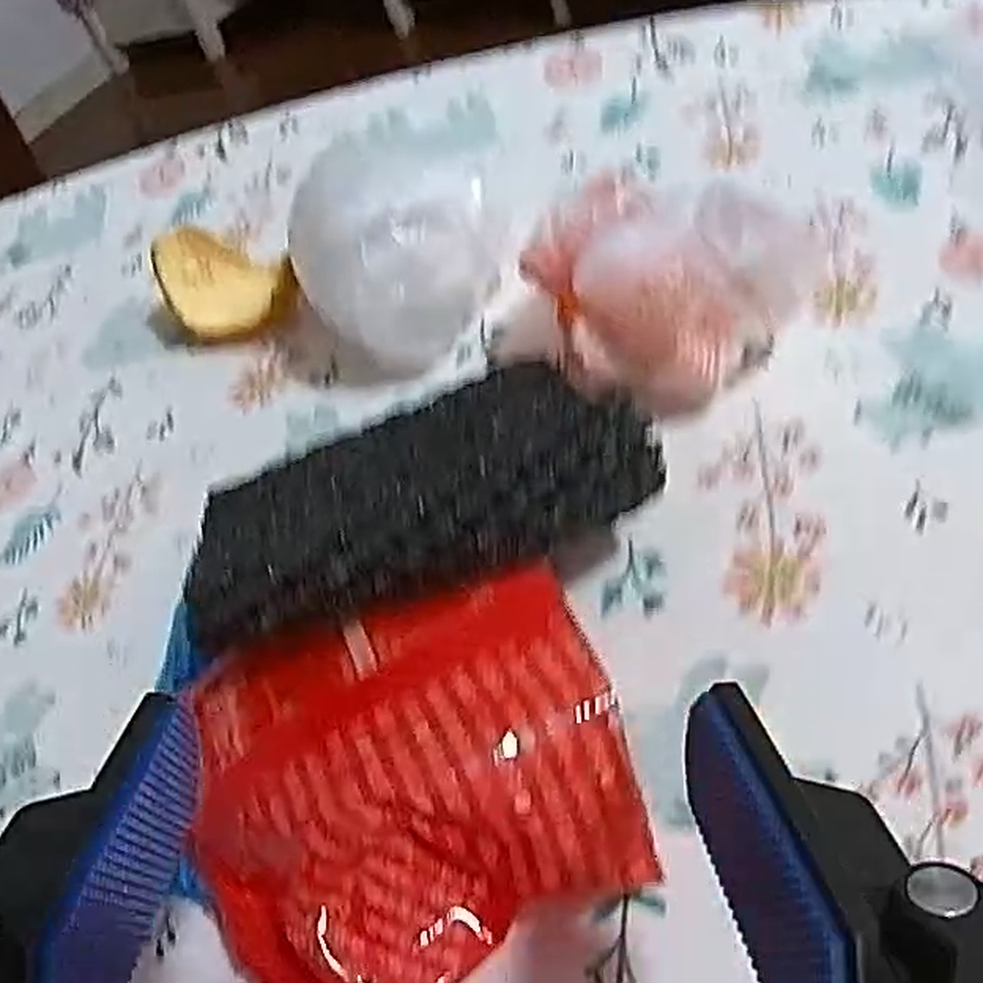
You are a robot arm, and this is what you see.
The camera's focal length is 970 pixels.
Operator: Quick check: width of the white plastic bag located at 399,235? Use meters.
Robot: 0.061
Operator: What's the spatial distance between the white plastic bag located at 399,235 and the red bag located at 426,769? Use meters.
Robot: 0.151
